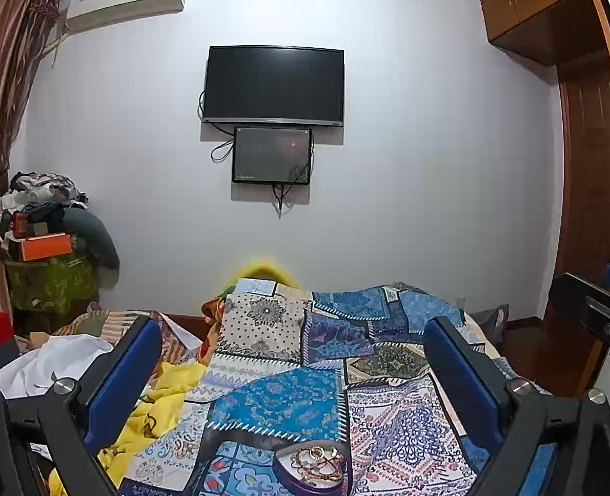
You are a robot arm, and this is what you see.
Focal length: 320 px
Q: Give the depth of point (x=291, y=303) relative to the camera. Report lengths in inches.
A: 36.1 inches.
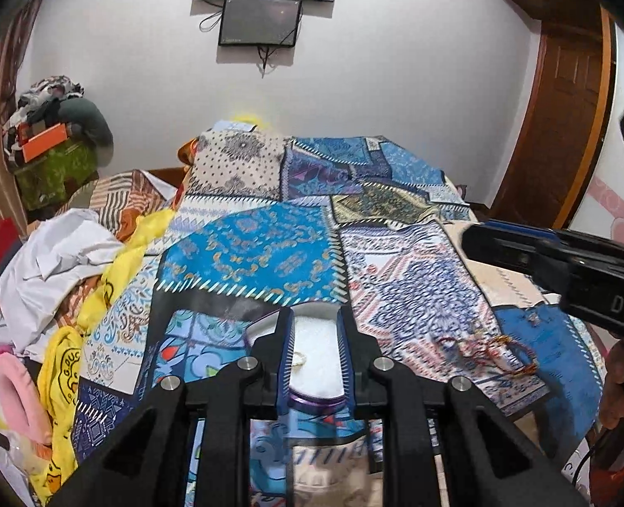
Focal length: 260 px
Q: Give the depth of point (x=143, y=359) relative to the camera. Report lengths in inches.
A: 8.2 inches.
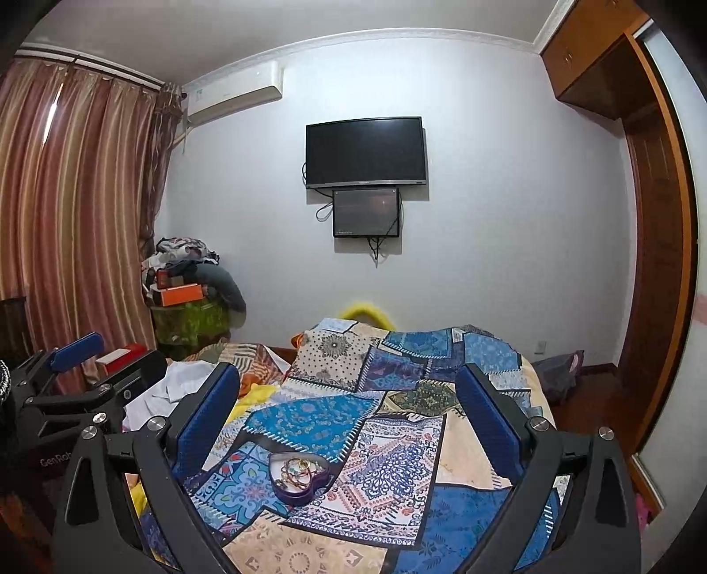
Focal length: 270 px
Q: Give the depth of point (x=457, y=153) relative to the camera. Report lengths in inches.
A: 55.7 inches.
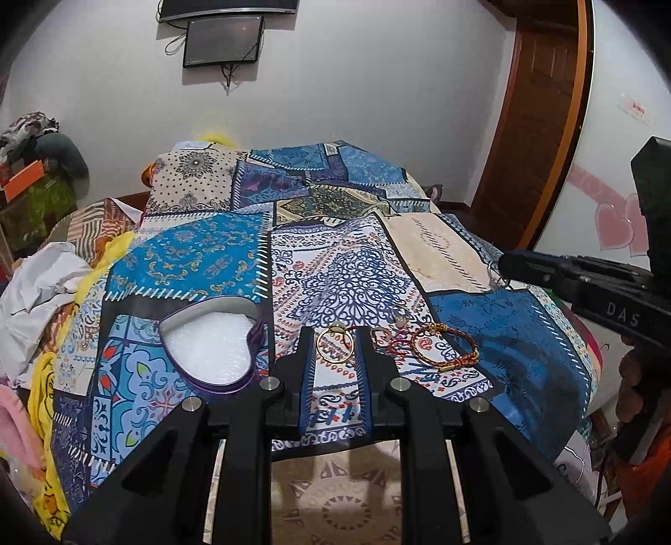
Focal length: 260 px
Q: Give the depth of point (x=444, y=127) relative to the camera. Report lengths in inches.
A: 62.7 inches.
